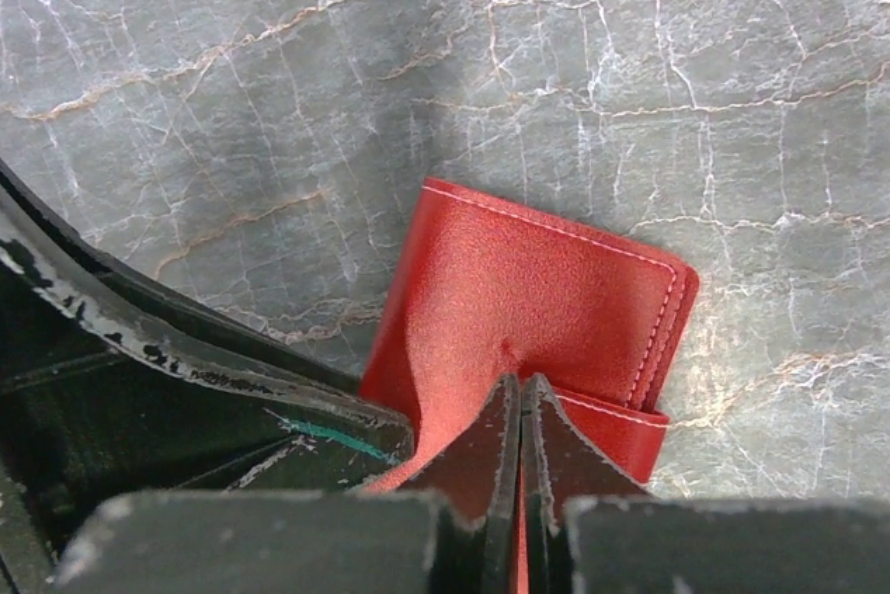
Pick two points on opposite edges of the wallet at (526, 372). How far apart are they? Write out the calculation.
True size ≈ 7.9 cm
Edge pixels: (381, 327), (659, 413)
Apparent size = √((659 - 381)² + (413 - 327)²) = 291 px
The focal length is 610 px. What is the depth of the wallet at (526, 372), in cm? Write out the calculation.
Distance from the camera = focal length · true size / apparent size = 610 · 7.9 / 291 = 16.6 cm
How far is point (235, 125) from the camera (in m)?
0.177
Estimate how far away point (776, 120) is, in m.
0.160
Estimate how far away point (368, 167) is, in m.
0.174
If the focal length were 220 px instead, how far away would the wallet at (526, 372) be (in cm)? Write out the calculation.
Distance from the camera = focal length · true size / apparent size = 220 · 7.9 / 291 = 6.0 cm
